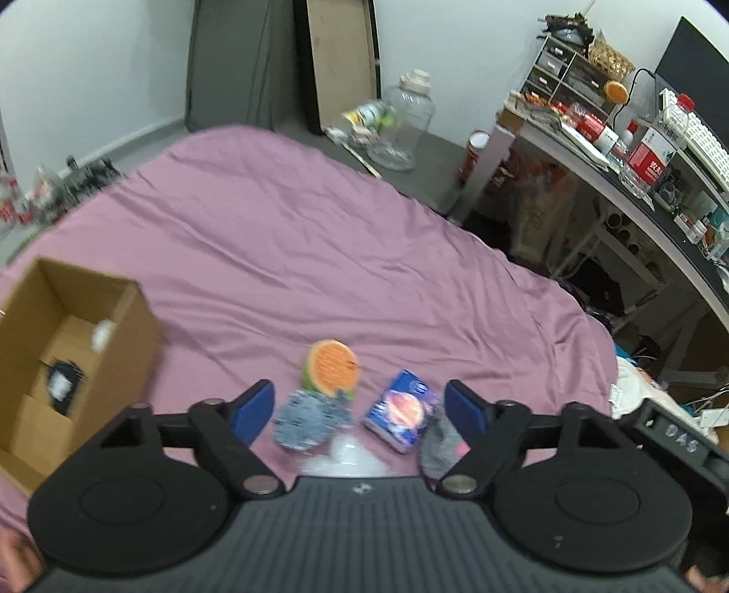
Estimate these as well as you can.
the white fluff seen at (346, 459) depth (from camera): 263 mm.
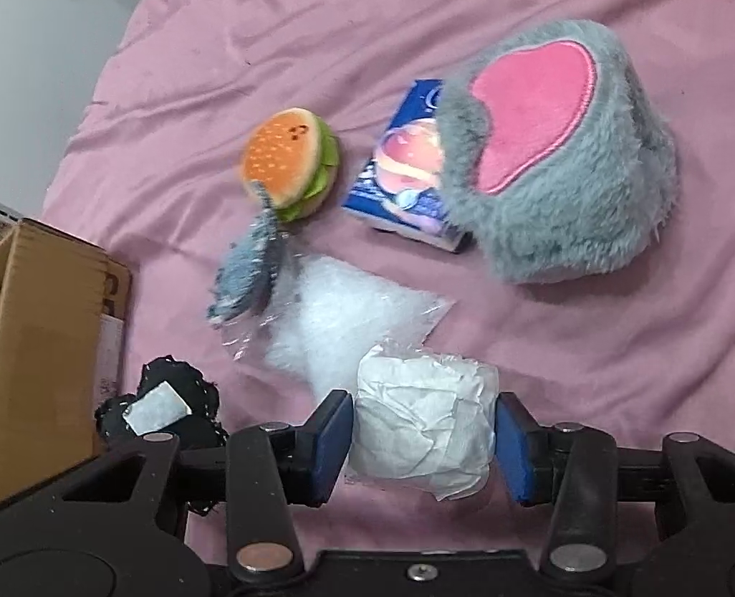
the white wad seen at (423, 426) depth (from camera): 126 mm.
